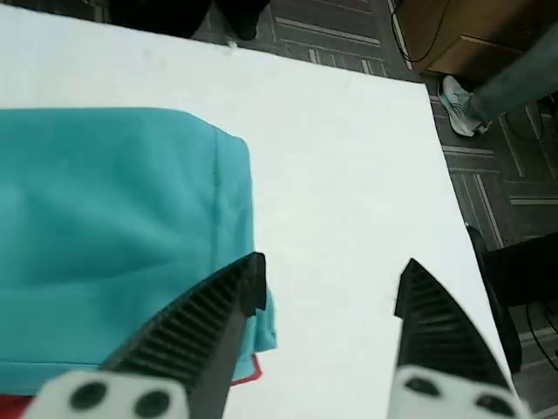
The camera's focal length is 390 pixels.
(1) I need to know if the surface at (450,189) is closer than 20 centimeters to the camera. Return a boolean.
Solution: False
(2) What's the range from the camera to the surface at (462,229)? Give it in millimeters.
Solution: 399
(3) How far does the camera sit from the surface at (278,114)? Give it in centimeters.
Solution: 35.4
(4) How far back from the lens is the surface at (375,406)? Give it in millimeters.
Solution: 298
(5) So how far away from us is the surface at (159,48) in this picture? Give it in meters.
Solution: 0.326
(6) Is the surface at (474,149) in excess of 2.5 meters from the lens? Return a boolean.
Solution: False
